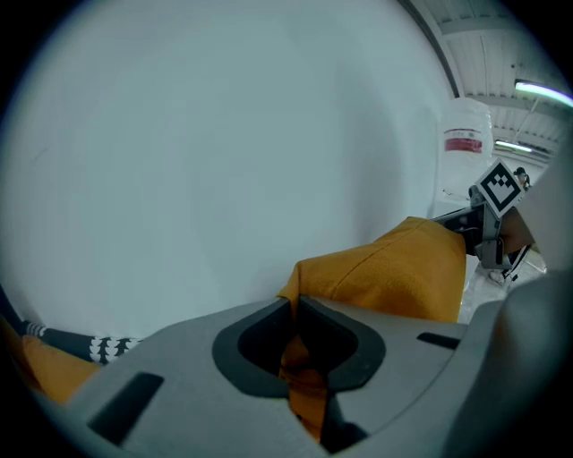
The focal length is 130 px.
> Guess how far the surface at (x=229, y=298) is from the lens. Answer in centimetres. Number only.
20.1
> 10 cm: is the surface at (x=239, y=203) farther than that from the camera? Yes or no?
Yes.
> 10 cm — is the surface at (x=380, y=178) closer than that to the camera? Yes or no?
No.
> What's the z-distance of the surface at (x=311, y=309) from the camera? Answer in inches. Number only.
3.5
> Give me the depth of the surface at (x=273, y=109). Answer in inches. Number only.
5.7
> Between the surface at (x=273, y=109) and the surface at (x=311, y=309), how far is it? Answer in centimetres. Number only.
22.8
